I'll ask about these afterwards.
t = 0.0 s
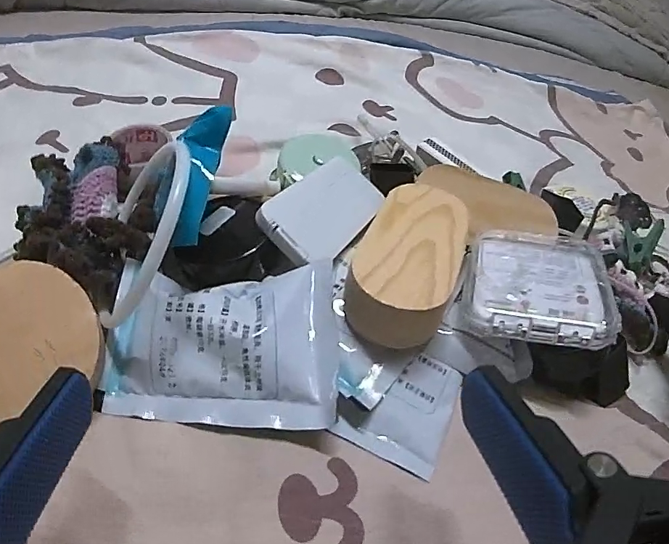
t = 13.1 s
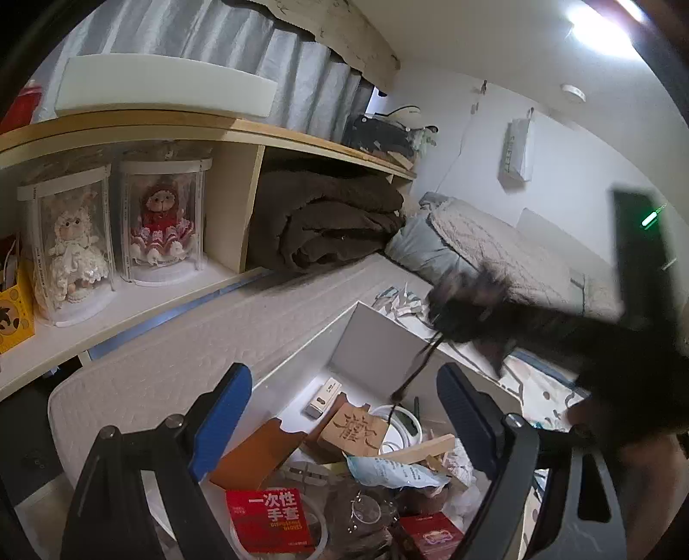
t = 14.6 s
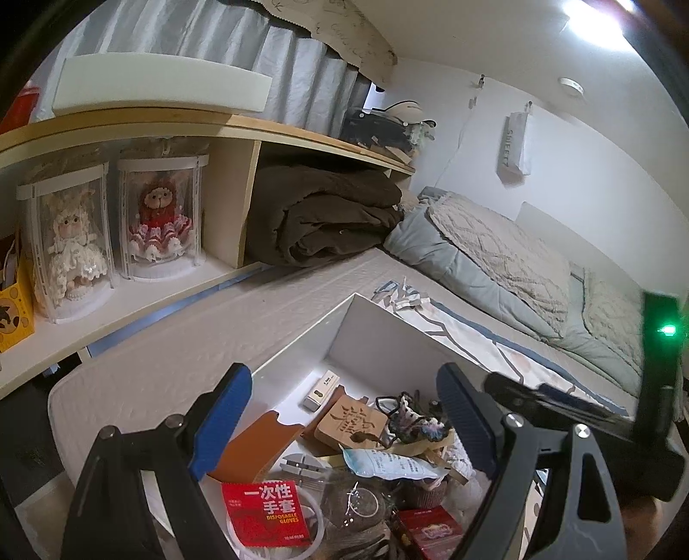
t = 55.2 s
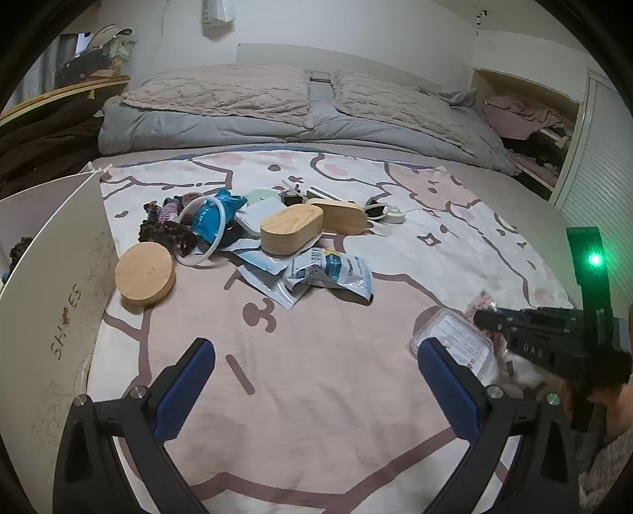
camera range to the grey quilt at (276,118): 67 cm
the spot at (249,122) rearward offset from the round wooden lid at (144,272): 45 cm
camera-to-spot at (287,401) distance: 15 cm
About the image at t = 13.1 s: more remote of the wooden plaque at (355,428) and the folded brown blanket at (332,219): the folded brown blanket
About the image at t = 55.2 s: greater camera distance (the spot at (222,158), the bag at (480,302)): the spot at (222,158)
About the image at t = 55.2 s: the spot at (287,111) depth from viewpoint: 67 cm
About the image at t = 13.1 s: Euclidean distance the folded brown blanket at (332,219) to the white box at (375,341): 28 cm
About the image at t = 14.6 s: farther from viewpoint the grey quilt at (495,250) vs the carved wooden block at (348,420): the grey quilt
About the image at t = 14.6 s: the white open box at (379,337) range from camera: 33 cm
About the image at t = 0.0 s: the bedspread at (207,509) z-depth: 13 cm
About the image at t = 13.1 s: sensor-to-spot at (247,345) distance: 38 cm
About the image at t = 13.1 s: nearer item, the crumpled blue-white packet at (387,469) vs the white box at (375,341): the crumpled blue-white packet
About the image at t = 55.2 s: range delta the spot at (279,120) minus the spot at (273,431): 54 cm
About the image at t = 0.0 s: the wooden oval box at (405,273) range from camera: 17 cm
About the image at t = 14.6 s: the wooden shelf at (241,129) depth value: 33 cm
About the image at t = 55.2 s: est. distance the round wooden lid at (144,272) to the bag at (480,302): 36 cm
